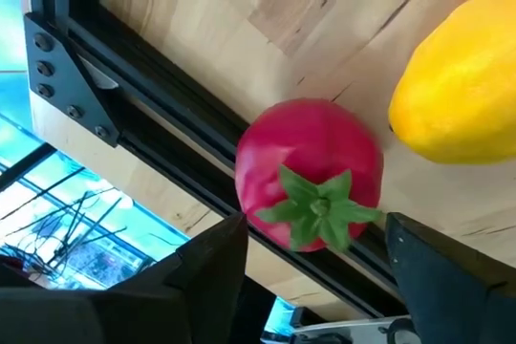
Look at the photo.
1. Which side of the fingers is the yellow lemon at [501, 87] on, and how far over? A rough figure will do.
2in right, approximately.
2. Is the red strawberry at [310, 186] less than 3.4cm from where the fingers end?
yes
